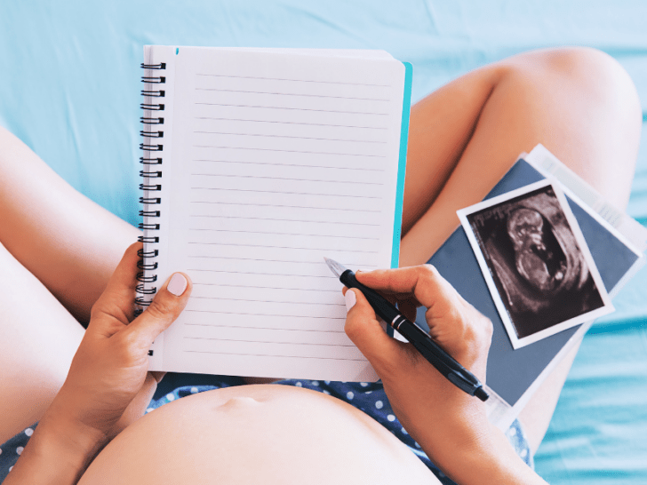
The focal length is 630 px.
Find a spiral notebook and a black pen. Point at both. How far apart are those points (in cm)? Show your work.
Spiral notebook: at (267, 201), depth ≈ 36.7 cm
Black pen: at (413, 334), depth ≈ 33.9 cm
Difference across the image ≈ 11.0 cm
Depth difference = 36.7 − 33.9 = 2.8 cm
Straight-line distance = √(difference across the image² + depth difference²) = √(11.0² + 2.8²) = 11.4 cm
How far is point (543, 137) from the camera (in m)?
0.465
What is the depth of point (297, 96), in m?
0.360
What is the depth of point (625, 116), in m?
0.471
